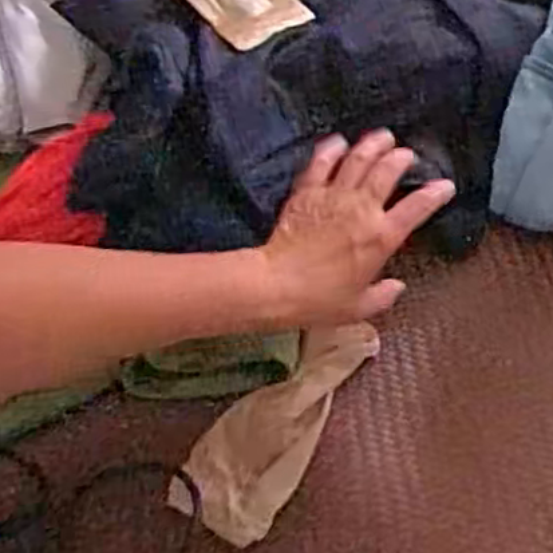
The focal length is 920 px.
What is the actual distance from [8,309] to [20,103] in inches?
11.69

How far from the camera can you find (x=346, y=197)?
0.569 m

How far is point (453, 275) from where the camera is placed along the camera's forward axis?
0.644m

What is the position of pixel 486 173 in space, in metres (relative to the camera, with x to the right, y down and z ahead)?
(0.153, -0.074, 0.655)

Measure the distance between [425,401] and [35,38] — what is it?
1.326ft

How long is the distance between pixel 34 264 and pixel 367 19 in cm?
33.1

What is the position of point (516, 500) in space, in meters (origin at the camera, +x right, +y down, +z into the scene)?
(0.152, 0.139, 0.597)

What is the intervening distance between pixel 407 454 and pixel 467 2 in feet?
1.120

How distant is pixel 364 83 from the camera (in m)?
0.653

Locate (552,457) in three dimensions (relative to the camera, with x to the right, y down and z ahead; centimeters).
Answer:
(17.9, 11.5, 60.6)

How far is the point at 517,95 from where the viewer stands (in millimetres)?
651

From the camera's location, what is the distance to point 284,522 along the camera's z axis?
0.589 metres

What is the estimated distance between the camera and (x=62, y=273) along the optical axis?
47.5 cm

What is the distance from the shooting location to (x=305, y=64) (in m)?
0.652

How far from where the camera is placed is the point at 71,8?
73.0cm

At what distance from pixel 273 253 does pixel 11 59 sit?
1.007 ft

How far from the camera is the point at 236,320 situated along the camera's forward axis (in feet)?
1.737
